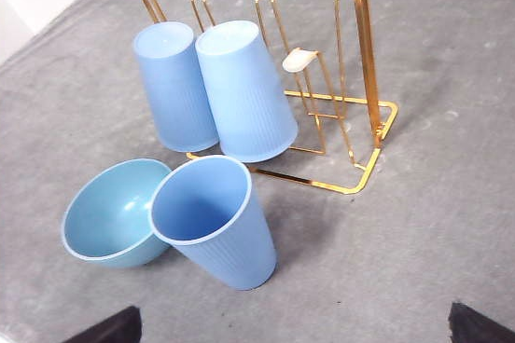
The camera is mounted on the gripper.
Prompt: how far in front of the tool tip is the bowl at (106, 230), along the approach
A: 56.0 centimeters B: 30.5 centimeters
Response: B

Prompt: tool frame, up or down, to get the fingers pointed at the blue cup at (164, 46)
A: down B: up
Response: B

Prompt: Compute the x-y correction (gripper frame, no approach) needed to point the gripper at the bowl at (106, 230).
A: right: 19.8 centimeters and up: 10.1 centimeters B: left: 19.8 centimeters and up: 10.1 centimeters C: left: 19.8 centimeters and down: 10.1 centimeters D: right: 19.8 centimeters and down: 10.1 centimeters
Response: C

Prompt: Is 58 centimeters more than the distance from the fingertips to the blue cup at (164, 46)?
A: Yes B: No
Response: A

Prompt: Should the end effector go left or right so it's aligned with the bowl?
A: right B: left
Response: B

